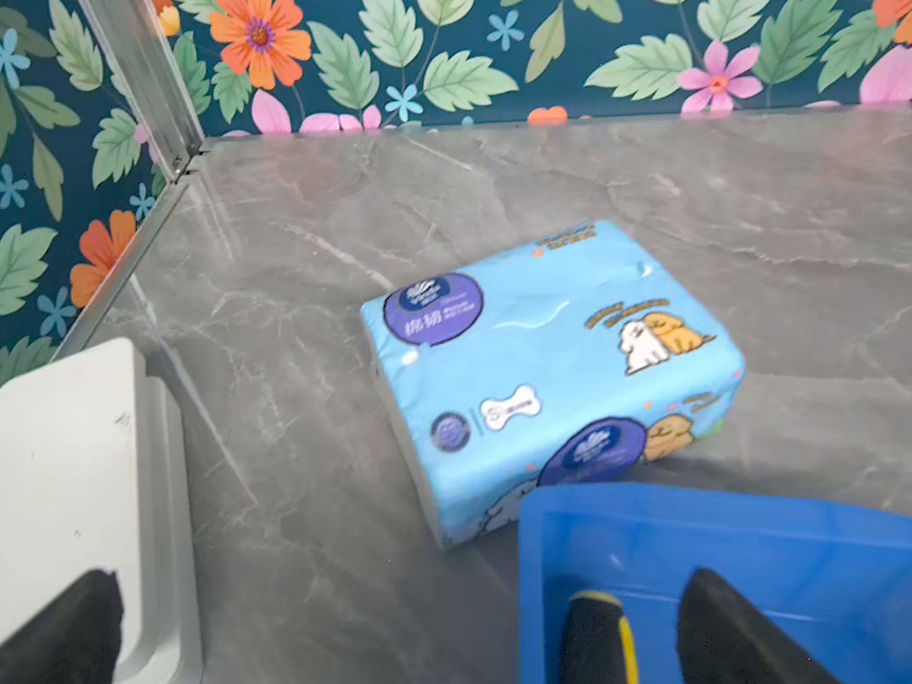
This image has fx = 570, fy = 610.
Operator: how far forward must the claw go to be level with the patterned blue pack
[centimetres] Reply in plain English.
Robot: Looks like 12.6 cm.
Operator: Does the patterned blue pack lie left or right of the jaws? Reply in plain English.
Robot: Should be right.
